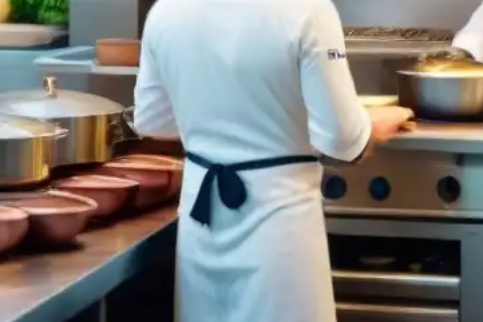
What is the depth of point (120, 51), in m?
5.566
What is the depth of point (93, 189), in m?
4.172
